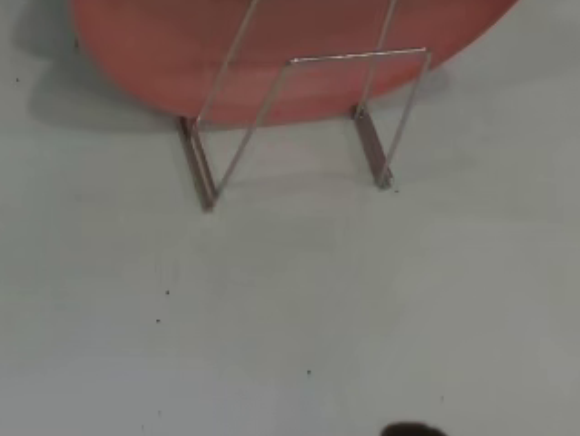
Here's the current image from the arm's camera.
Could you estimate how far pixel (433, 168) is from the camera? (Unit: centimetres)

~52.2 cm

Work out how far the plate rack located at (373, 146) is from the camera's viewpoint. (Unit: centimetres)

~51.6 cm

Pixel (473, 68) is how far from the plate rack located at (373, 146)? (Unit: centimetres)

~7.5 cm

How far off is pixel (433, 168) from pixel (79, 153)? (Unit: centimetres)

~16.3 cm

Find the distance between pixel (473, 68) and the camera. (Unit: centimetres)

~55.4 cm

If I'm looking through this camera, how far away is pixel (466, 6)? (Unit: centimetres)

~49.2 cm

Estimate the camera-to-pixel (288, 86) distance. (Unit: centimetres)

~50.3 cm

